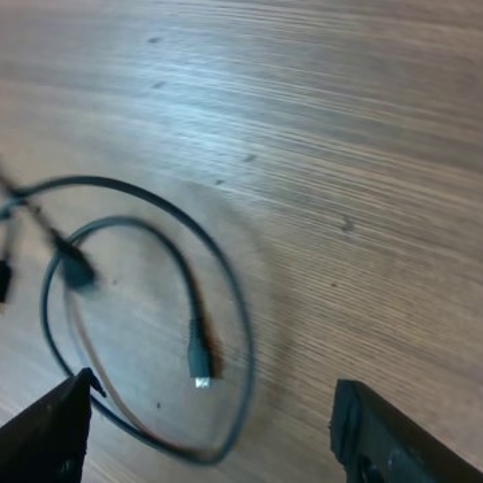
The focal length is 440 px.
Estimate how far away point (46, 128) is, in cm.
33.8
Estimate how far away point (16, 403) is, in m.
0.38
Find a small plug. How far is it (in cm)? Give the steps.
Position in the image: (201, 369)
Endpoints: (196, 320), (203, 386)
Size in pixels = sqrt((203 - 196)^2 + (386 - 320)^2) = 66 px
Physical size ≈ 4.6 cm
Distance from the camera = focal length * physical size / size in pixels = 440 * 4.6 / 66 = 30.7 cm
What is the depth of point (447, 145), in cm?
22.0
